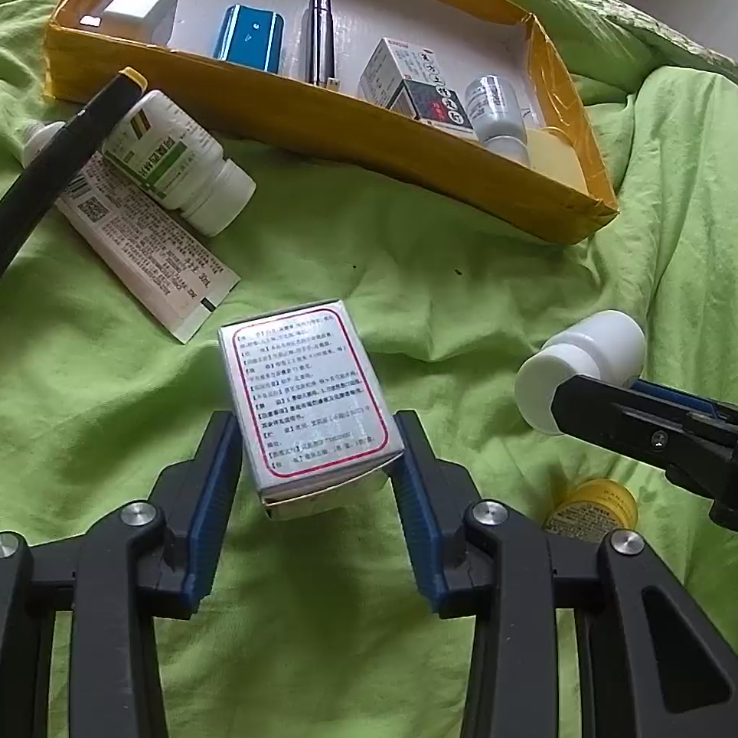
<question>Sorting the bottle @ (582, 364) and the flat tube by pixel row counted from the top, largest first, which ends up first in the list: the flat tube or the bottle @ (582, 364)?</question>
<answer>The bottle</answer>
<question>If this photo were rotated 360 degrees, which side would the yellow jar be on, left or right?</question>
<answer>Right</answer>
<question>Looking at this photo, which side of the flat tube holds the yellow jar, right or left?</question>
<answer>Right</answer>
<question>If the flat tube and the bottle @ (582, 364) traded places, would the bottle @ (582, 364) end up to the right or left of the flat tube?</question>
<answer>Left</answer>
